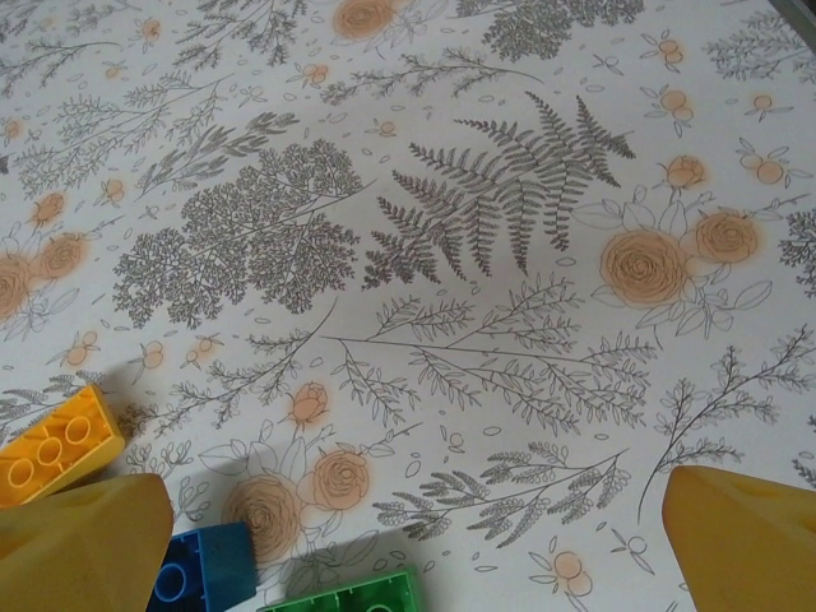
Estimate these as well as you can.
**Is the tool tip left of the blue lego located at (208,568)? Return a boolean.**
False

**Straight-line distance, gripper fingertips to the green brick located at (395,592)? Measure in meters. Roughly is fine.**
The green brick located at (395,592) lies roughly 0.13 m from the fingertips.

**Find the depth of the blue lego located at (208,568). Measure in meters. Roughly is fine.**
The camera sees the blue lego located at (208,568) at a depth of 0.19 m.

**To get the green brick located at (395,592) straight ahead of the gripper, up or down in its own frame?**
In the end effector's frame, the vertical direction toward the green brick located at (395,592) is down.

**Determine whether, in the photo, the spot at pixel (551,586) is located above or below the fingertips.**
In the photo, the spot at pixel (551,586) is below the fingertips.

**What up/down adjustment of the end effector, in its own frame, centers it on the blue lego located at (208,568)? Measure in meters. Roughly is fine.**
The up/down move of the end effector in its own frame that lines it up with the blue lego located at (208,568) is 0.10 m down.

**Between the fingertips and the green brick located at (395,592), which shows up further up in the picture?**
In the picture, the fingertips appear further up.

